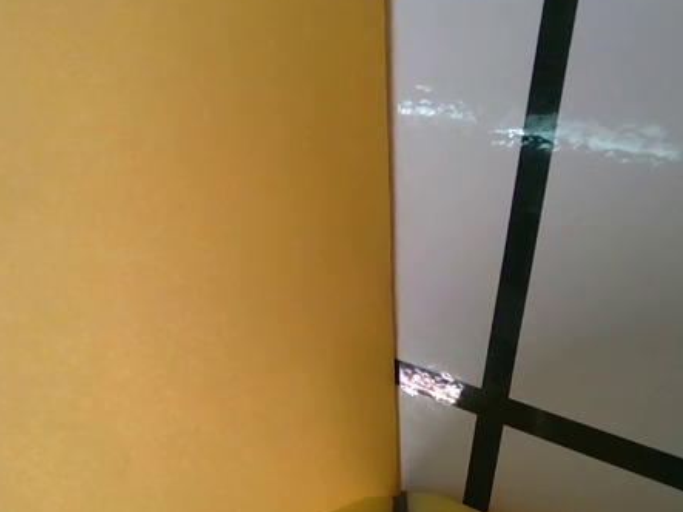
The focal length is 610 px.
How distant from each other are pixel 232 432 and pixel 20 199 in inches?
2.08

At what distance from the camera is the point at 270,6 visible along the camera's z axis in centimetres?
8.6

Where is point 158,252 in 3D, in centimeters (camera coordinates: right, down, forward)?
(-2.9, 0.0, 10.0)

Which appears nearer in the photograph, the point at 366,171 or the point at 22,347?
the point at 366,171

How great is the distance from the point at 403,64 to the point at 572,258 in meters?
0.033

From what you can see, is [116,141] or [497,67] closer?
[497,67]

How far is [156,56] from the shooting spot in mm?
93

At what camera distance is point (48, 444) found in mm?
118

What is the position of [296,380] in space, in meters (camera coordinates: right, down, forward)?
(-0.007, 0.020, 0.097)

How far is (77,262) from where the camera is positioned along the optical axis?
4.18 inches

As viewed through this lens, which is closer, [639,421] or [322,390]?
[639,421]

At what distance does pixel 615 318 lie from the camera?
0.069m

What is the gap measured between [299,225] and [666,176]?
0.049 m

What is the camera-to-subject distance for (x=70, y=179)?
10.3 cm

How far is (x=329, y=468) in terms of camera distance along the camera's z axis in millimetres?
98

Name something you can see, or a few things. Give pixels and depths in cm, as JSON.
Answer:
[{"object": "paper", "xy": [144, 238], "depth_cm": 10.1}]

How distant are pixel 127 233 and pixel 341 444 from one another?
0.049 meters

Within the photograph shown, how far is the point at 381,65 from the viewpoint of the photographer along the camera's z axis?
0.270 feet
